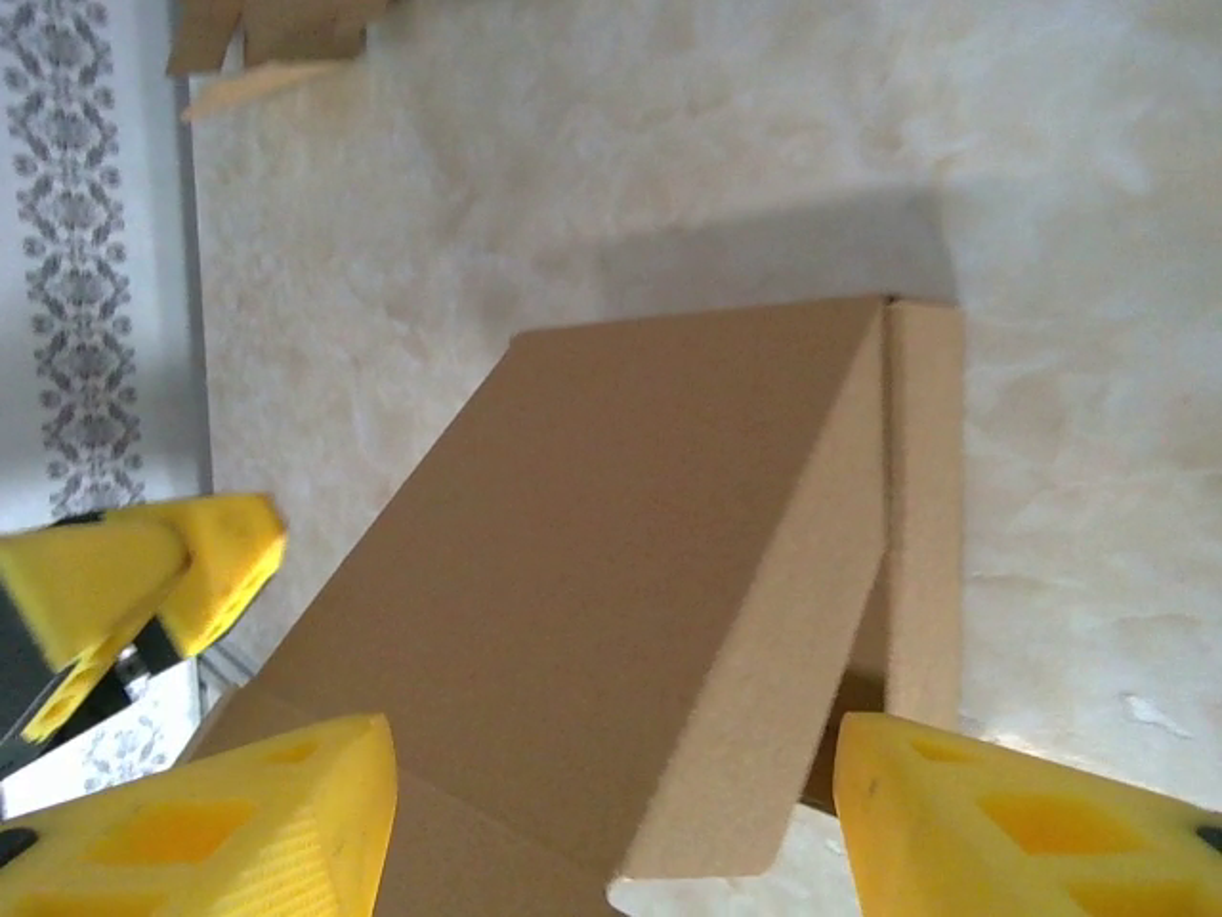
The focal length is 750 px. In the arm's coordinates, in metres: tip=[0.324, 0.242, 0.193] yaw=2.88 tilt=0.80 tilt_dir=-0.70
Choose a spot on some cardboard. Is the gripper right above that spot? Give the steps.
Cardboard: pixel (596, 616)
Going straight down, the gripper lands at: (1024, 521)
Error right in the picture ≈ -0.054 m
Error up in the picture ≈ -0.008 m
Picture right, in the arm's axes = (cos(yaw), sin(yaw)) = (cos(2.88), sin(2.88)) = (-0.966, 0.259)
Picture up, in the arm's axes = (-sin(yaw), cos(yaw)) = (-0.259, -0.966)
Move = error right × picture right + error up × picture up = -0.054 × (-0.966, 0.259) + (-0.008) × (-0.259, -0.966) = (0.054, -0.006) m
New position = tip + move = (0.324, 0.242) + (0.054, -0.006) = (0.378, 0.236) m
Distance to move = √(0.054² + (-0.006)²) = 0.054 m
Lined up (within 0.02 m)? 0.054 ≥ 0.02, so no
